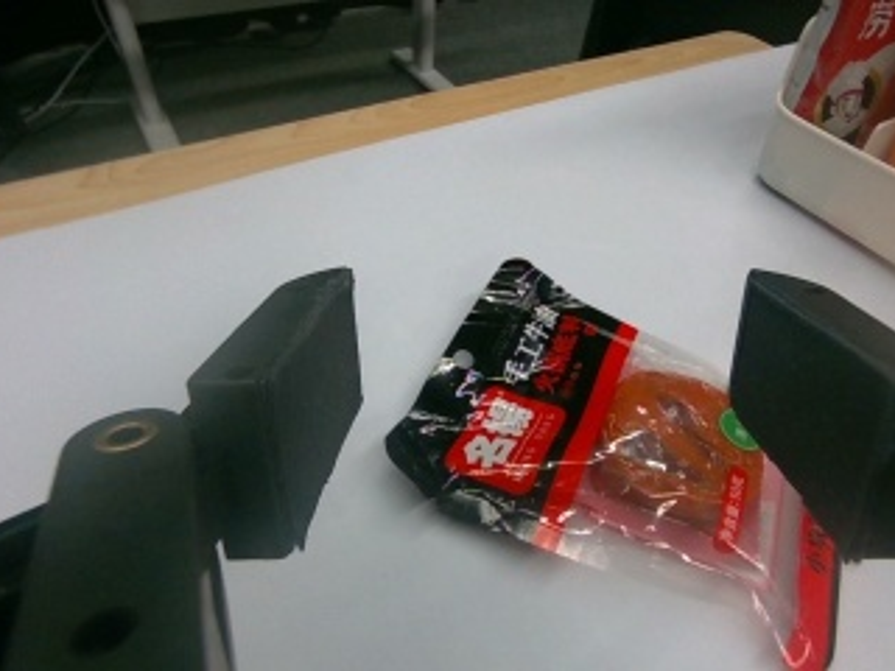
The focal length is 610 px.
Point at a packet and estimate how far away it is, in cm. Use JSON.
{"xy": [571, 440], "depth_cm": 21.7}
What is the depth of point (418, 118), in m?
0.402
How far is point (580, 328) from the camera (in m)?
0.261
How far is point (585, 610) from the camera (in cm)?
19.1
